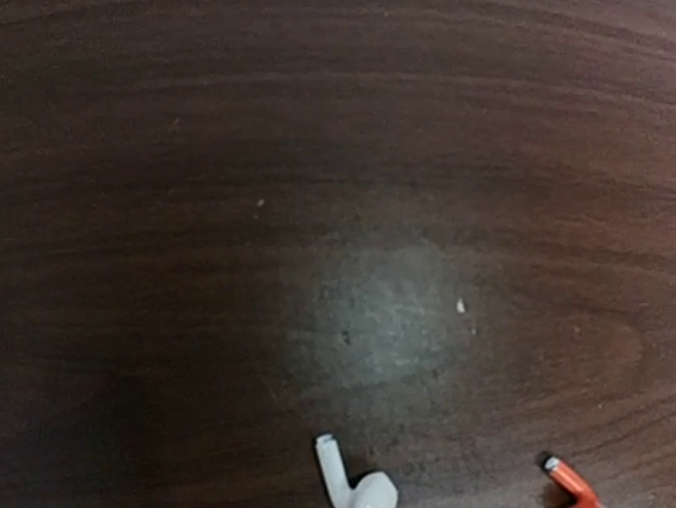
| point (317, 415) observed depth | 157 millimeters |
| point (508, 507) distance to camera | 159 millimeters |
| distance from point (303, 427) to point (508, 507) | 74 millimeters |
| camera-to-point (32, 23) distance | 173 millimeters |
| point (218, 4) depth (from camera) | 185 millimeters |
| point (567, 503) z-depth | 162 millimeters |
| estimated depth of point (76, 2) | 177 millimeters |
